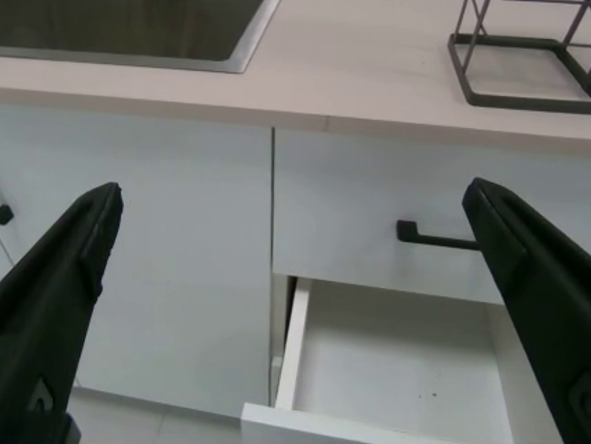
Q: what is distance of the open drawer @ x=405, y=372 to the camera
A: roughly 65.5 centimetres
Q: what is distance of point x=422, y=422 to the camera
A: roughly 60.8 centimetres
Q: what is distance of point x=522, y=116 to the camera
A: roughly 40.3 centimetres
